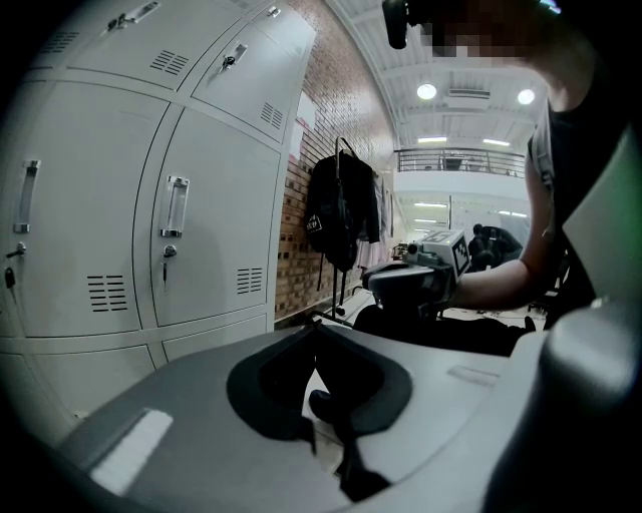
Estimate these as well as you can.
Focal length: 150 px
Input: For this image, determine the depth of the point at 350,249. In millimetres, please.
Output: About 917 millimetres
